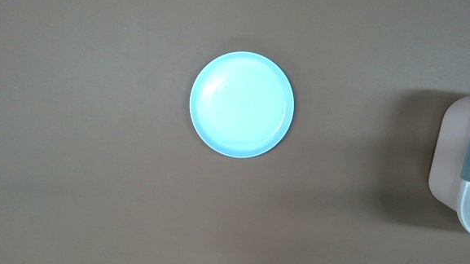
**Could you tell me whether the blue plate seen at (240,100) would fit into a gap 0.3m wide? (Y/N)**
Y.

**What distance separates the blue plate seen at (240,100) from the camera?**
~570mm.

